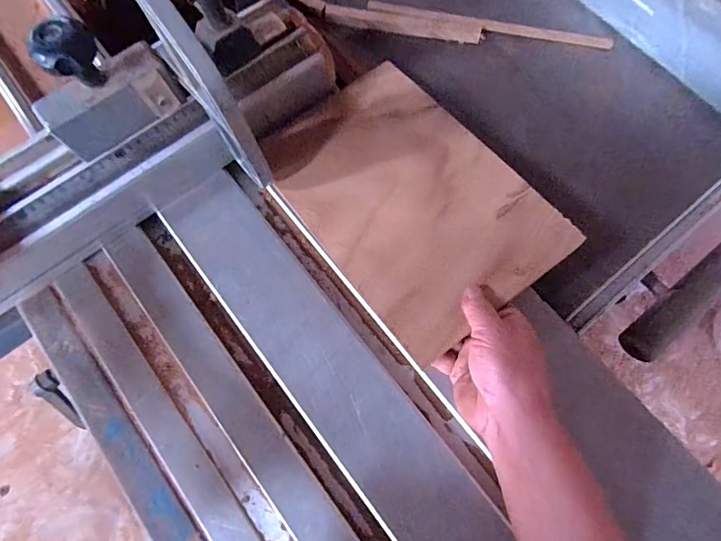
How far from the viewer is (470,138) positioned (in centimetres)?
41.3

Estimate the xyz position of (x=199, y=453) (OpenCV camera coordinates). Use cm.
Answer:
(-14.5, 16.6, 36.0)

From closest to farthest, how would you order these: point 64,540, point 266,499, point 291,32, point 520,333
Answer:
point 520,333
point 266,499
point 291,32
point 64,540

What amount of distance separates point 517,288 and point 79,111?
15.77 inches

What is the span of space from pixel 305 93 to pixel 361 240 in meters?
0.182

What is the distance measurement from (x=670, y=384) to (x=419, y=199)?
1.202 m

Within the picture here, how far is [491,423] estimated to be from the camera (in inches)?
11.33

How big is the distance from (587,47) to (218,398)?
1.852 ft

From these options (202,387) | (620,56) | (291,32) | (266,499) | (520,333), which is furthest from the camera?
(620,56)

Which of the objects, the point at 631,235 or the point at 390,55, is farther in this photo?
the point at 390,55

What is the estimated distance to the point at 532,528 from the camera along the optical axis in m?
0.255

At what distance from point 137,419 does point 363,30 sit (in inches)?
19.35

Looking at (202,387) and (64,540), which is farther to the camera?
(64,540)

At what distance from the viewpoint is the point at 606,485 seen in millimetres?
325

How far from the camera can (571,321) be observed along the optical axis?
0.377 meters

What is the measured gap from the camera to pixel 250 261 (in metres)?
0.419

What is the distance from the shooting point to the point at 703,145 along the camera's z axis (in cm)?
42.8

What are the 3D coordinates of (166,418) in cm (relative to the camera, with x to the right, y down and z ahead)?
(-17.9, 13.8, 37.4)

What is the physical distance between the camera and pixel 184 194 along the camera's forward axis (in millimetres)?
453

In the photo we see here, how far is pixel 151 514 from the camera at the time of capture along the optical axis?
34.7 centimetres

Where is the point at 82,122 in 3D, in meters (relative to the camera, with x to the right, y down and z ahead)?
(-0.235, -0.124, 0.362)

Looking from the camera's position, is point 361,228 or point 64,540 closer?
point 361,228

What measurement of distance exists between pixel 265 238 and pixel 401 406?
0.219m
